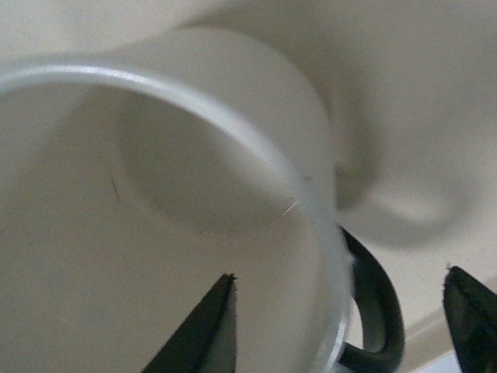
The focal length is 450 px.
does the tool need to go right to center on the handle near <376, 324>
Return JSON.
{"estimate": true}
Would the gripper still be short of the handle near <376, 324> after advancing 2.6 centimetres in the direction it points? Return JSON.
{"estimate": false}
